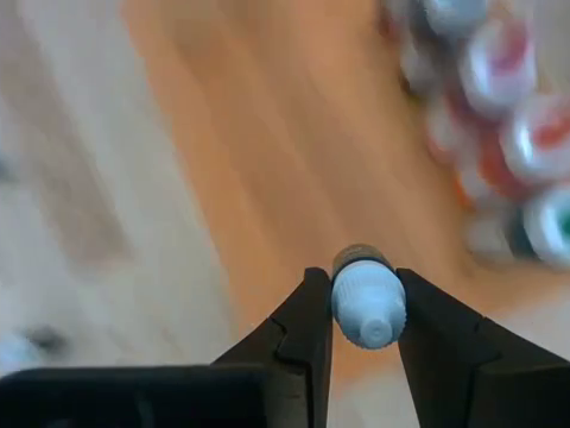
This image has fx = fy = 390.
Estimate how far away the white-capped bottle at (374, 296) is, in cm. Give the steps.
Physical span ≈ 1.7 cm
Edges: (331, 296), (405, 296)
Apparent span = 405 - 331 = 74 px
Distance from the camera = focal length · physical span / apparent span = 390 · 1.7 / 74 = 9.0 cm
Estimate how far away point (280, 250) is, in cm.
25.3
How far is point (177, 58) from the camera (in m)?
0.275
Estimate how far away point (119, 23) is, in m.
0.283
